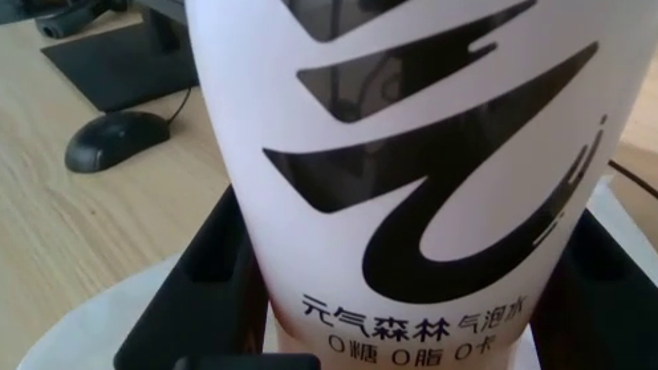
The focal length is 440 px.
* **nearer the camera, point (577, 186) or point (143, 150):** point (577, 186)
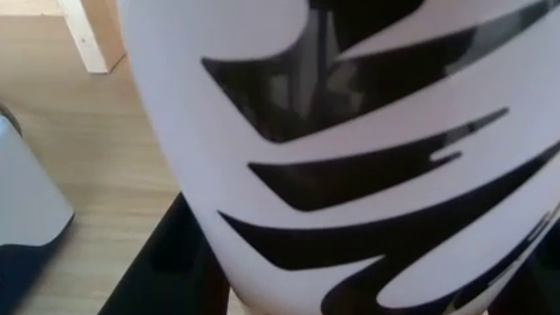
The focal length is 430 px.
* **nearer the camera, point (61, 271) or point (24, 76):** point (61, 271)
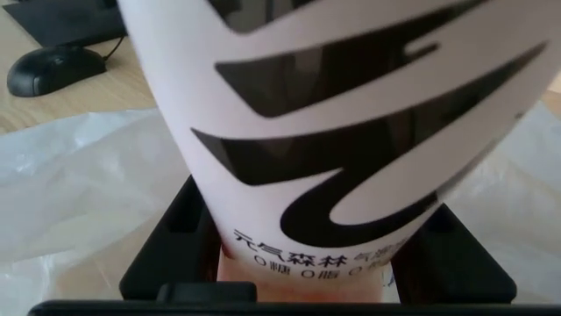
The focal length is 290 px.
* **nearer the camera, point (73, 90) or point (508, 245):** point (508, 245)
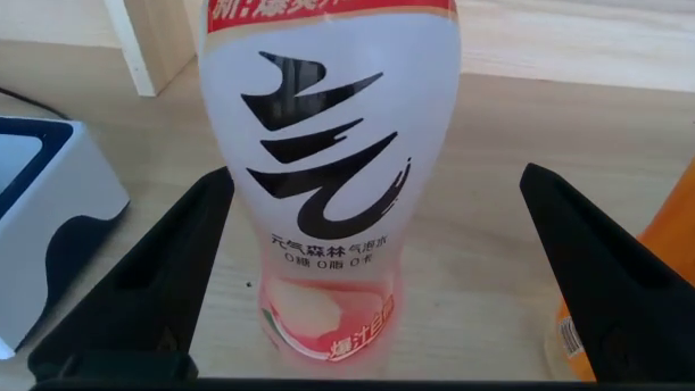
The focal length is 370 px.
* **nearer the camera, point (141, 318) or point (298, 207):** point (141, 318)
